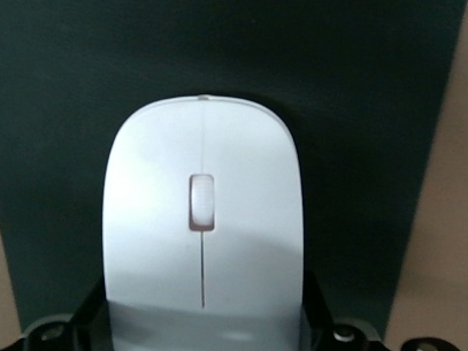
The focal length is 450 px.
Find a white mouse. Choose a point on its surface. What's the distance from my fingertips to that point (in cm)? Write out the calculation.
Where the fingertips would meet: pixel (209, 291), depth ≈ 16.4 cm
White mouse: pixel (204, 197), depth ≈ 13.0 cm
Ahead = object depth - fingertip depth = 13.0 - 16.4 = -3.4 cm
Right of the fingertips ≈ 0.1 cm
Down from the fingertips ≈ -4.0 cm
Distance = √(ahead² + right² + down²) = √((-3.4)² + 0.1² + (-4.0)²) = 5.3 cm
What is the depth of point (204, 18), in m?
0.14
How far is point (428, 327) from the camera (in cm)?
17.0
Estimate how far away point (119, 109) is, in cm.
15.6
